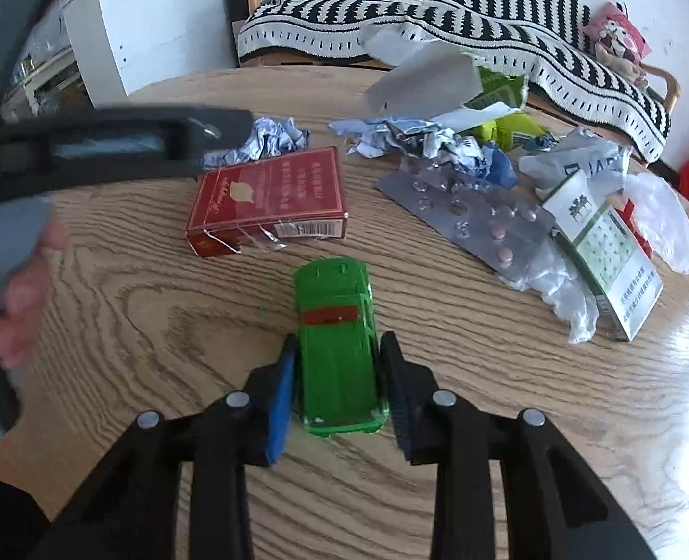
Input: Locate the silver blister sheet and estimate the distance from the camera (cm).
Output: x=472, y=216, 16.9 cm
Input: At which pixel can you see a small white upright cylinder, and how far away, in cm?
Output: Not found.
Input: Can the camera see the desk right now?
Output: Yes.
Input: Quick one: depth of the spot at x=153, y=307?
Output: 14.4 cm.
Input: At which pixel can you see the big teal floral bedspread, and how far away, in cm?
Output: No big teal floral bedspread in this image.
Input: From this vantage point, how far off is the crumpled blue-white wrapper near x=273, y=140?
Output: 17.1 cm.
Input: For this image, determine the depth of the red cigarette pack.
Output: 15.2 cm.
